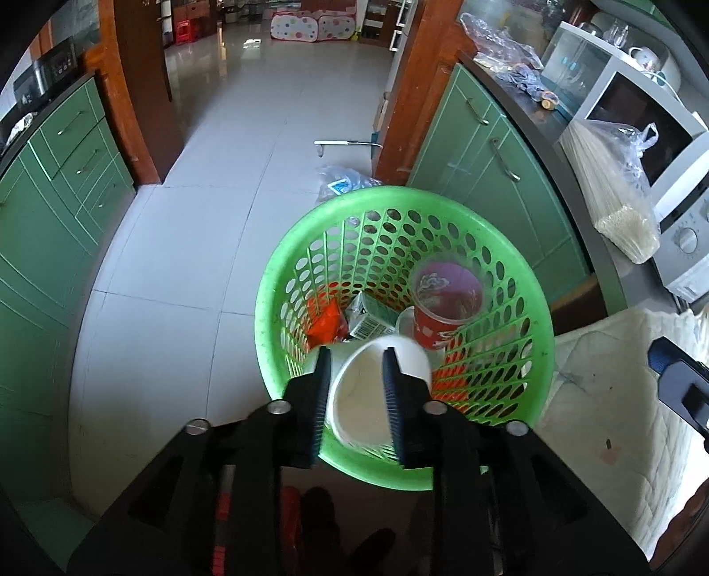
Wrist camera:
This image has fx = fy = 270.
foreground pick, the point at (509, 282) vs the point at (372, 301)	The point at (509, 282).
the point at (548, 319) distance from viewpoint	223 millimetres.
the point at (553, 384) range from camera	267 millimetres.
